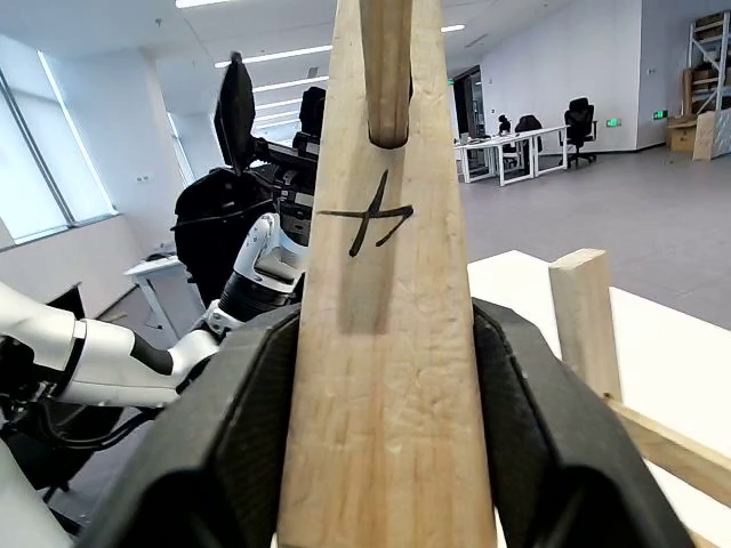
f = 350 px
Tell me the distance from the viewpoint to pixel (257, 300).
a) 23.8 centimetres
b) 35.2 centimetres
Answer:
b)
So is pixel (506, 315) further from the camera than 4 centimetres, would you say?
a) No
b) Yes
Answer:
b)
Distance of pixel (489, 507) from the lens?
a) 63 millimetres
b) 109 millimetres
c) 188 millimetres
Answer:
a)
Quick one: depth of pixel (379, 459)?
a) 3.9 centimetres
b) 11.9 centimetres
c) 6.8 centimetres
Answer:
c)
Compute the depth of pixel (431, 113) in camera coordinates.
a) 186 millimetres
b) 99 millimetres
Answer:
b)
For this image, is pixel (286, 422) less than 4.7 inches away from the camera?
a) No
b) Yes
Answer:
b)
